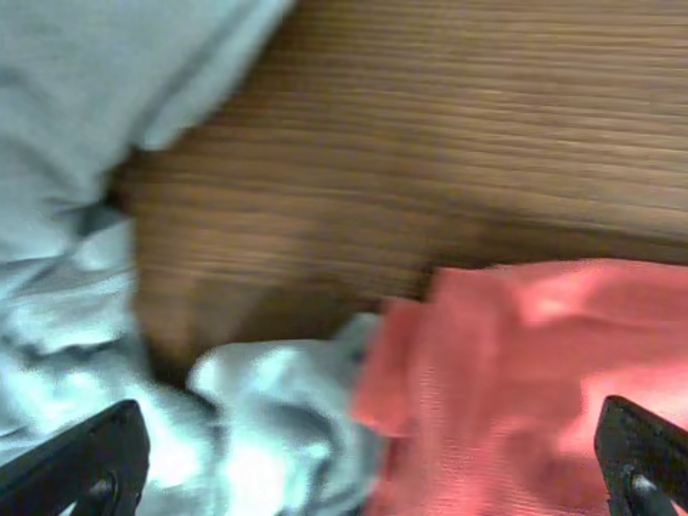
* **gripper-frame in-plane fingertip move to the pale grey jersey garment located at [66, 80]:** left 9.8 centimetres and up 5.8 centimetres
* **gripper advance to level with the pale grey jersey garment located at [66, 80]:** 8.6 centimetres
